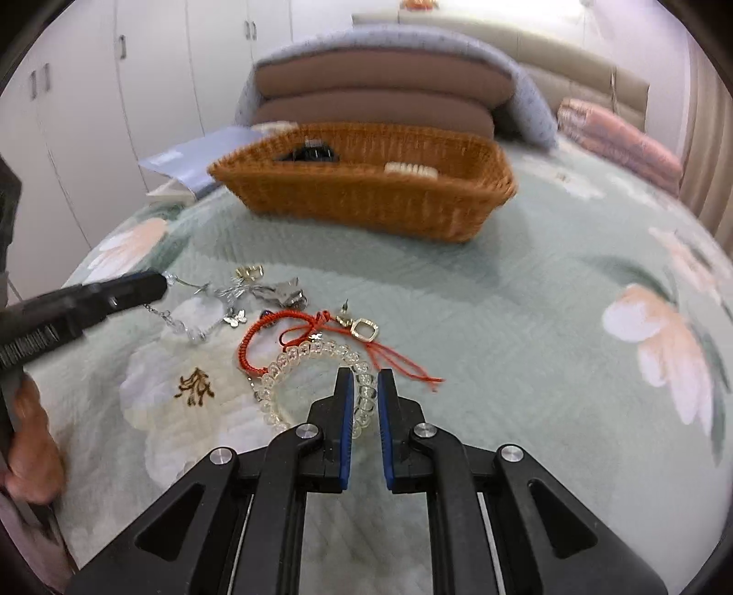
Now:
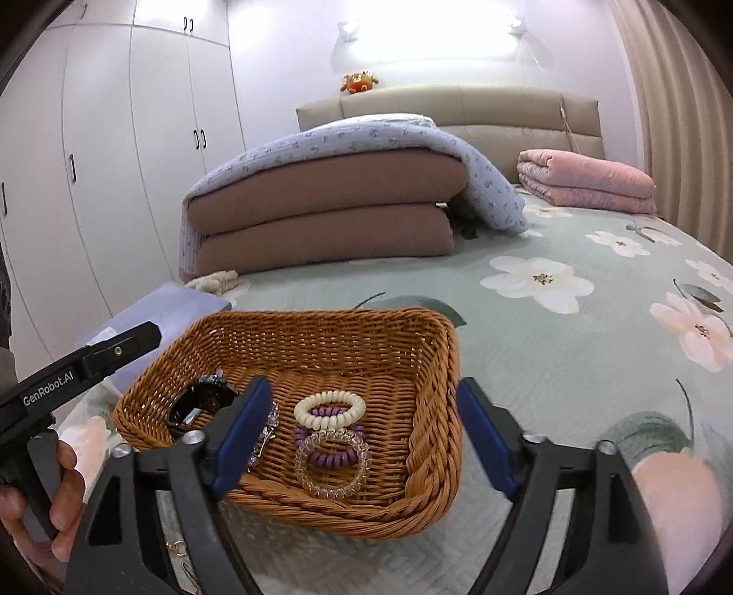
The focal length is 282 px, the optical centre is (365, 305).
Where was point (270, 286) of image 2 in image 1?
hidden
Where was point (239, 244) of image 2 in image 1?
[303, 104]
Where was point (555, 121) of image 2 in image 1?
[604, 86]
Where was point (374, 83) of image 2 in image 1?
[435, 7]
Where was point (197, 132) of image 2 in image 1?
[249, 23]
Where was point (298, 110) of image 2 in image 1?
[354, 16]
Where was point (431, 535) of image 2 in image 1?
[489, 261]
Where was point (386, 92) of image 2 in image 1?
[444, 17]
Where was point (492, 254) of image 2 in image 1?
[525, 154]
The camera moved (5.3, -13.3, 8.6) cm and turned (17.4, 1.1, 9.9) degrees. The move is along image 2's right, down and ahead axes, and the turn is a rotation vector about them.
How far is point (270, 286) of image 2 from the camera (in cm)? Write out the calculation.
In image 1: hidden, so can't triangulate
Estimated depth ≈ 52.5 cm
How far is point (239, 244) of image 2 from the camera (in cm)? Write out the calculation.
In image 1: (303, 104)
Lens distortion: too large to triangulate
Estimated depth ≈ 57.5 cm
